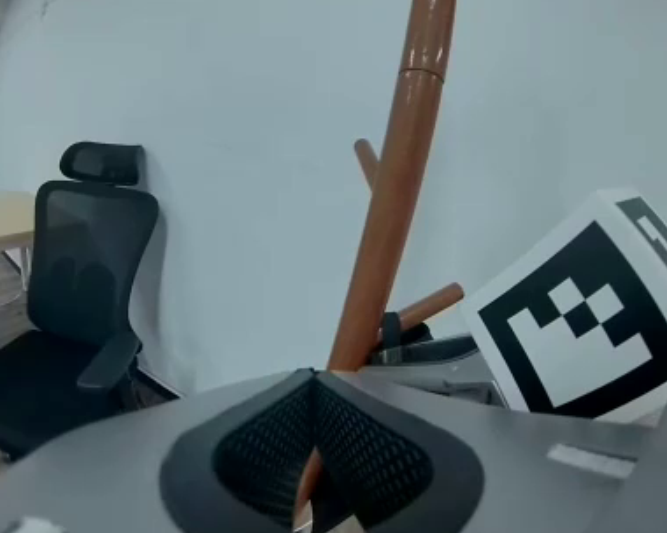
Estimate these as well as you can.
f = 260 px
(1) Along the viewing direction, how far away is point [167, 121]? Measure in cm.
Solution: Approx. 67.5 centimeters.
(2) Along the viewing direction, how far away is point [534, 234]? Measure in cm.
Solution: Approx. 57.7 centimeters.
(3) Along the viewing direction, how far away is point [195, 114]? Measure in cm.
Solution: Approx. 65.6 centimeters.
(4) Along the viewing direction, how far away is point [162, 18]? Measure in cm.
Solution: Approx. 56.8 centimeters.
